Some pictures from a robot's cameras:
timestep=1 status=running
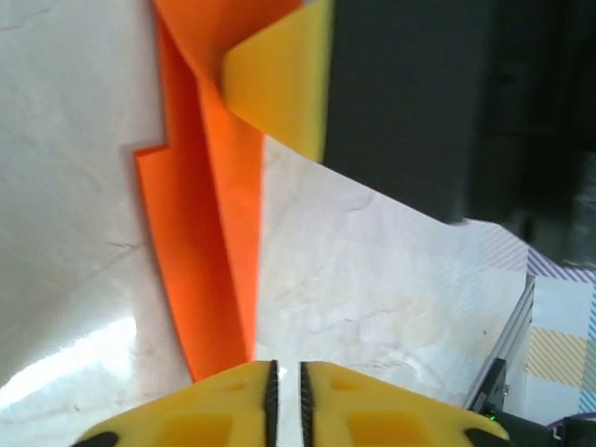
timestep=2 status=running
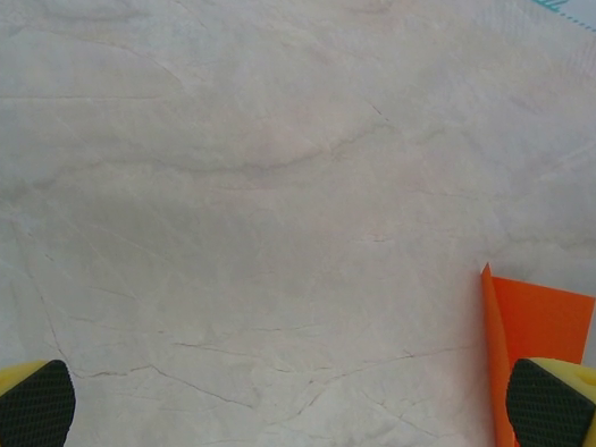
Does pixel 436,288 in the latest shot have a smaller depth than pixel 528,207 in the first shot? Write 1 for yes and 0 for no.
0
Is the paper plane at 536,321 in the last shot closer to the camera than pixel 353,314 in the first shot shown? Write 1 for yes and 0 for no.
0
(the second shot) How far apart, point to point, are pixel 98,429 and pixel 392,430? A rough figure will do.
17 cm
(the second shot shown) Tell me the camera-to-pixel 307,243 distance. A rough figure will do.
29 cm
